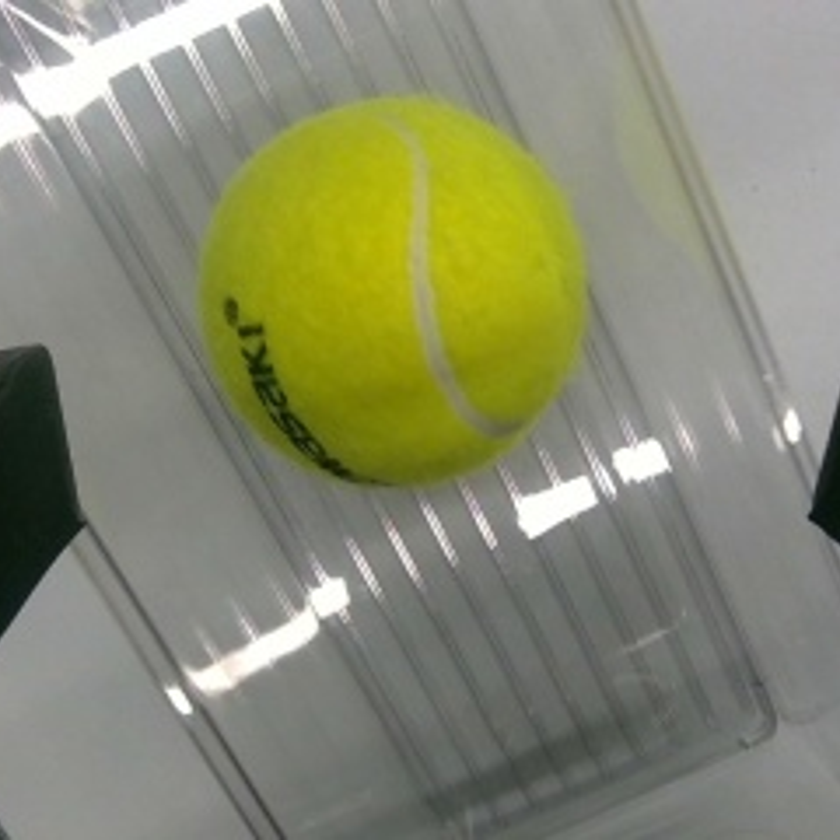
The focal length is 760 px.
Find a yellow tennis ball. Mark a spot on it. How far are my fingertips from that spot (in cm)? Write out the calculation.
Where the fingertips would meet: at (482, 463), depth ≈ 11.2 cm
Yellow tennis ball: at (393, 299), depth ≈ 10.4 cm
Ahead = object depth − fingertip depth = 10.4 − 11.2 = -0.8 cm
Right of the fingertips ≈ -1.3 cm
Down from the fingertips ≈ -2.3 cm
Distance = √(ahead² + right² + down²) = √((-0.8)² + (-1.3)² + (-2.3)²) = 2.8 cm
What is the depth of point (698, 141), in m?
0.168
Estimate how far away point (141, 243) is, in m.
0.169
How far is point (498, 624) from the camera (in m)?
0.189
